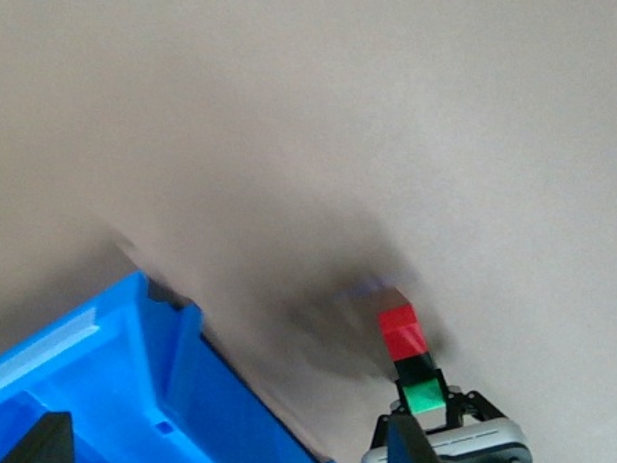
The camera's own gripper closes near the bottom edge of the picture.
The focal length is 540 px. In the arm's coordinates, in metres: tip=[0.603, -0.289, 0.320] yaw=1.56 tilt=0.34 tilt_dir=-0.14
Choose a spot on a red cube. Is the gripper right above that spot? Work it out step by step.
Red cube: pixel (400, 329)
Going straight down, the gripper lands at: (267, 165)
Offset right in the picture ≈ 0.116 m
Offset up in the picture ≈ -0.139 m
Picture right, in the arm's axes = (cos(yaw), sin(yaw)) = (cos(1.56), sin(1.56)) = (0.011, 1.000)
Picture up, in the arm's axes = (-sin(yaw), cos(yaw)) = (-1.000, 0.011)
Move = offset right × picture right + offset up × picture up = 0.116 × (0.011, 1.000) + (-0.139) × (-1.000, 0.011) = (0.140, 0.114) m
Goal = tip + move = (0.603, -0.289) + (0.140, 0.114) = (0.743, -0.175) m
Length of the move = √(0.140² + 0.114²) = 0.181 m
Lined up (within 0.02 m)? 0.181 ≥ 0.02, so no
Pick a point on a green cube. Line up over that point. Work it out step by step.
Green cube: pixel (423, 394)
Going straight down, the gripper lands at: (267, 165)
Offset right in the picture ≈ 0.134 m
Offset up in the picture ≈ -0.186 m
Picture right, in the arm's axes = (cos(yaw), sin(yaw)) = (cos(1.56), sin(1.56)) = (0.011, 1.000)
Picture up, in the arm's axes = (-sin(yaw), cos(yaw)) = (-1.000, 0.011)
Move = offset right × picture right + offset up × picture up = 0.134 × (0.011, 1.000) + (-0.186) × (-1.000, 0.011) = (0.187, 0.132) m
Goal = tip + move = (0.603, -0.289) + (0.187, 0.132) = (0.790, -0.157) m
Length of the move = √(0.187² + 0.132²) = 0.229 m
Lined up before the move (within 0.02 m)? 0.229 ≥ 0.02, so no
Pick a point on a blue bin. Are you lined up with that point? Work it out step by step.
Blue bin: pixel (138, 329)
Going straight down, the gripper lands at: (267, 165)
Offset right in the picture ≈ -0.094 m
Offset up in the picture ≈ -0.096 m
Picture right, in the arm's axes = (cos(yaw), sin(yaw)) = (cos(1.56), sin(1.56)) = (0.011, 1.000)
Picture up, in the arm's axes = (-sin(yaw), cos(yaw)) = (-1.000, 0.011)
Move = offset right × picture right + offset up × picture up = -0.094 × (0.011, 1.000) + (-0.096) × (-1.000, 0.011) = (0.095, -0.095) m
Goal = tip + move = (0.603, -0.289) + (0.095, -0.095) = (0.698, -0.384) m
Length of the move = √(0.095² + (-0.095)²) = 0.134 m
Lined up (within 0.02 m)? 0.134 ≥ 0.02, so no
